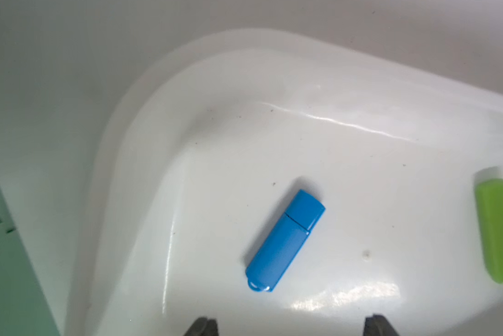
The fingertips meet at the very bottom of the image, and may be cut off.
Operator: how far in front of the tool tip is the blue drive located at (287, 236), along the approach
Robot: 6.2 cm in the pointing direction.
